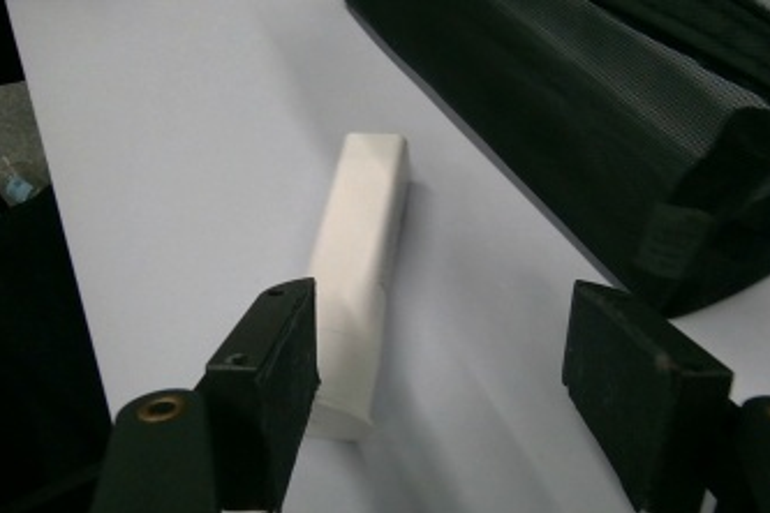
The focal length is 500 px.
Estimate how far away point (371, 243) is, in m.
0.133
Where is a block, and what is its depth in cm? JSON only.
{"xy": [364, 278], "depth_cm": 12.8}
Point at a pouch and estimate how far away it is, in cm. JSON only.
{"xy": [595, 139], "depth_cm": 11.8}
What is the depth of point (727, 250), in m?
0.113
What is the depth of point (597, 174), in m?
0.121
